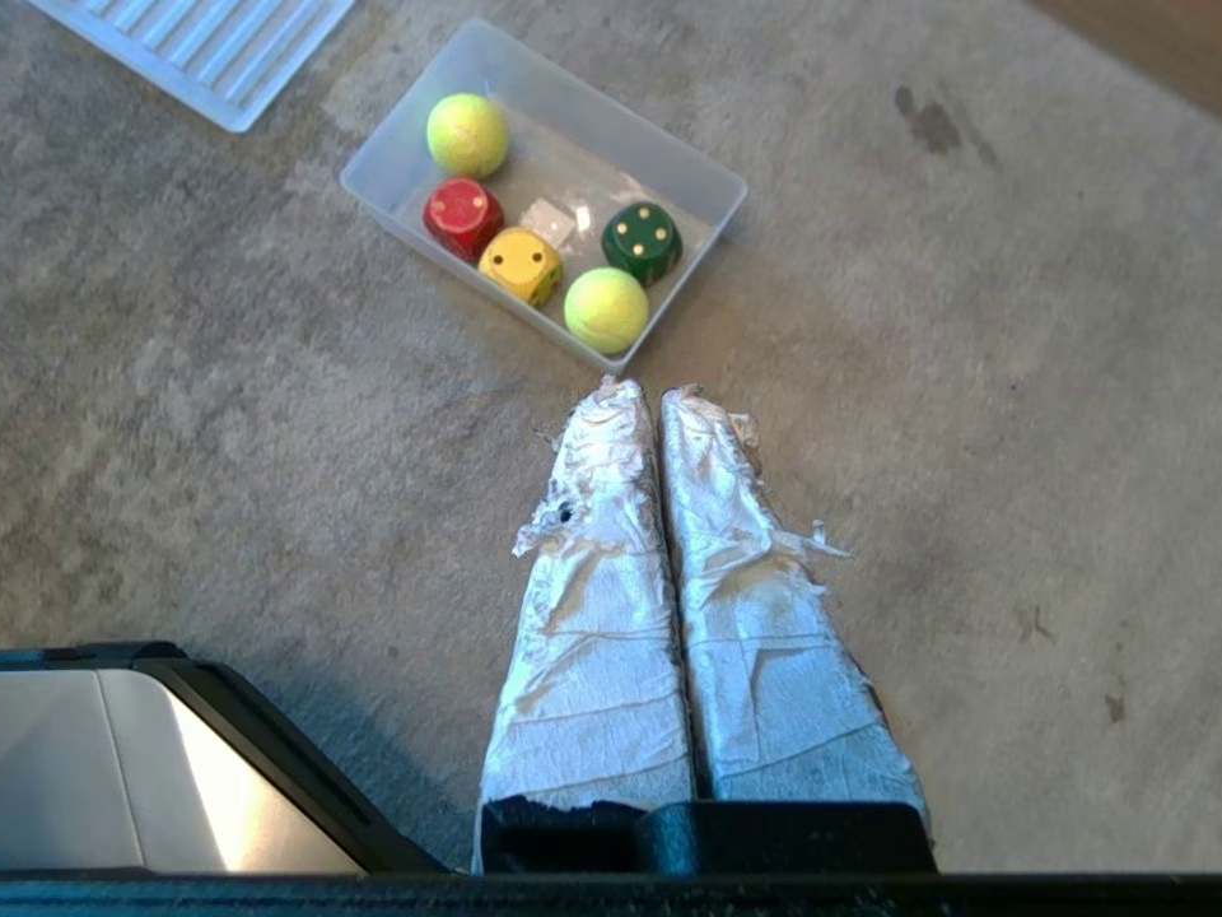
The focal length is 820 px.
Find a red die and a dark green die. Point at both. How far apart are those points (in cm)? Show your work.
Red die: pixel (462, 218), depth ≈ 64.5 cm
Dark green die: pixel (638, 237), depth ≈ 63.7 cm
Offset across the image ≈ 13.9 cm
Depth offset = 64.5 - 63.7 = 0.8 cm
Distance = √(offset across the image² + depth offset²) = √(13.9² + 0.8²) = 13.9 cm
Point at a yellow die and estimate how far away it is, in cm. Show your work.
Location: (519, 263)
Edges: (491, 242), (557, 286)
Span in the image = √((557 - 491)² + (286 - 242)²) = 79 px
True span ≈ 6.1 cm
Depth = focal length · true span / span in the image = 820 · 6.1 / 79 = 63.3 cm
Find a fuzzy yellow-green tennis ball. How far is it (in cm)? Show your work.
Location: (469, 138)
Edges: (467, 93), (467, 176)
Span in the image = 176 - 93 = 83 px
True span ≈ 6.3 cm
Depth = focal length · true span / span in the image = 820 · 6.3 / 83 = 62.2 cm
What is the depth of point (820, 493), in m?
0.656
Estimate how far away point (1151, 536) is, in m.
0.650
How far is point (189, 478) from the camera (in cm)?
66.9
